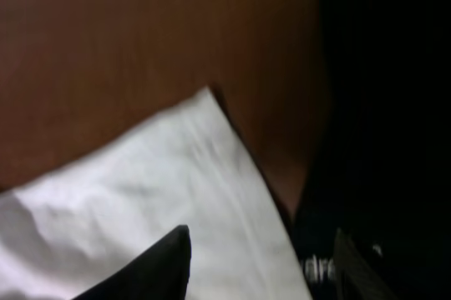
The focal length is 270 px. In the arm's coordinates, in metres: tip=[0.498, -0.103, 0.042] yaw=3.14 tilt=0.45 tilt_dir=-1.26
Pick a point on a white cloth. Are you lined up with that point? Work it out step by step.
White cloth: pixel (174, 176)
Going straight down, the gripper lands at: (277, 213)
Offset right in the picture ≈ -0.059 m
Offset up in the picture ≈ 0.019 m
Picture right, in the arm's axes = (cos(yaw), sin(yaw)) = (cos(3.14), sin(3.14)) = (-1.000, 0.002)
Picture up, in the arm's axes = (-sin(yaw), cos(yaw)) = (-0.002, -1.000)
Move = offset right · picture right + offset up · picture up = -0.059 · (-1.000, 0.002) + 0.019 · (-0.002, -1.000) = (0.059, -0.019) m
New position = tip + move = (0.498, -0.103) + (0.059, -0.019) = (0.557, -0.122) m
Length of the move = √(0.059² + (-0.019)²) = 0.062 m
Lined up (within 0.02 m)? 0.062 ≥ 0.02, so no
